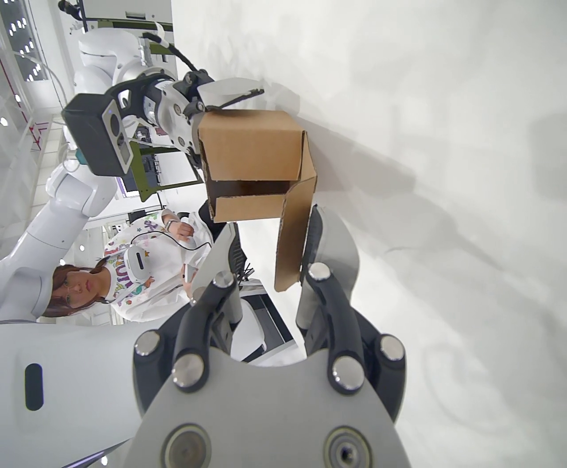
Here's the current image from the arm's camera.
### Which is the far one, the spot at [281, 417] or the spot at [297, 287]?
the spot at [297, 287]

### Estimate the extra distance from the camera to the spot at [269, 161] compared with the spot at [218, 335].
10.5 cm

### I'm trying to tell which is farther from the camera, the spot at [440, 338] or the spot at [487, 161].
the spot at [440, 338]

